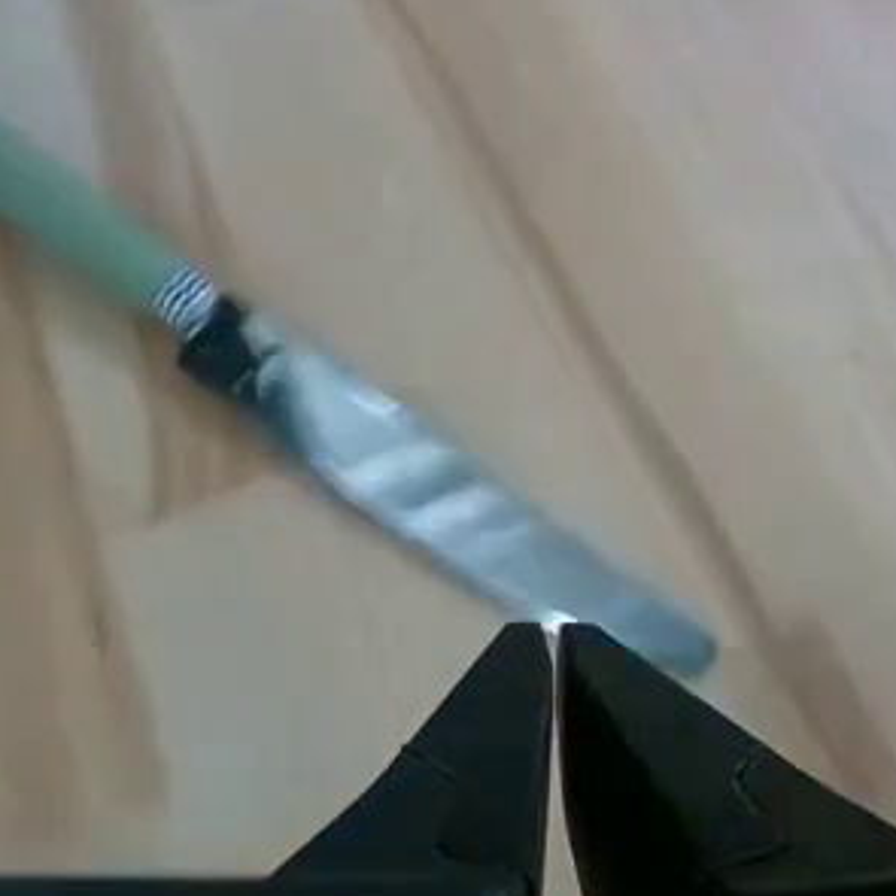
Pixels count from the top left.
### How wide is the silver blade seen at (369, 448), for grasping purposes?
1. 1.5 inches
2. 0.7 inches
3. 5.5 inches
4. 2.8 inches
2.

### What length does the silver blade seen at (369, 448) have?
1. 4.9 inches
2. 6.9 inches
3. 3.5 inches
1.

